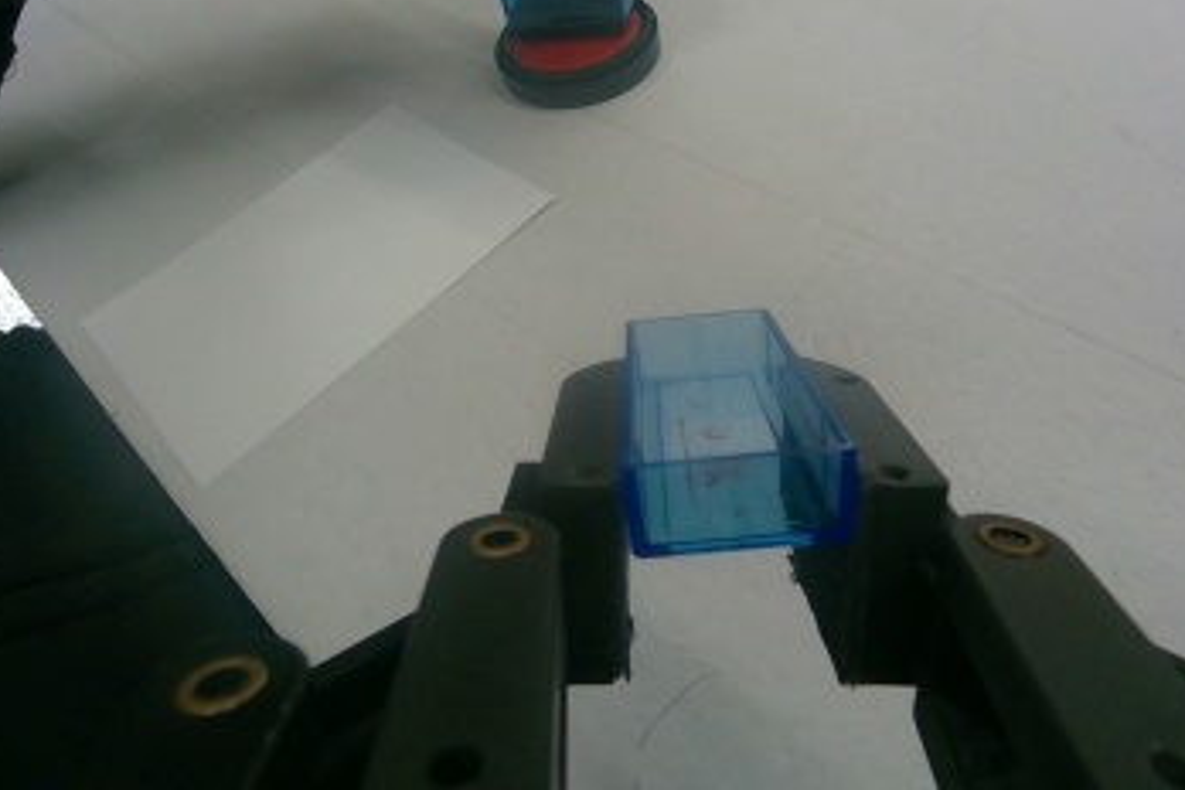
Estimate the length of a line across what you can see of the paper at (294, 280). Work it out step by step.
True span: about 14.5 cm
Opposite edges: (145, 404), (458, 146)
Span in the image = sqrt((458 - 145)^2 + (404 - 146)^2) = 406 px
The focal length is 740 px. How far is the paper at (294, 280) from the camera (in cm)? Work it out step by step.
Depth = focal length * true span / span in the image = 740 * 14.5 / 406 = 26.4 cm
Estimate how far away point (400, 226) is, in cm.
27.4
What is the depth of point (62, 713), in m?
0.189
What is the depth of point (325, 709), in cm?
6.2
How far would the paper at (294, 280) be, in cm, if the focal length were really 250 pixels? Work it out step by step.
Depth = focal length * true span / span in the image = 250 * 14.5 / 406 = 8.9 cm
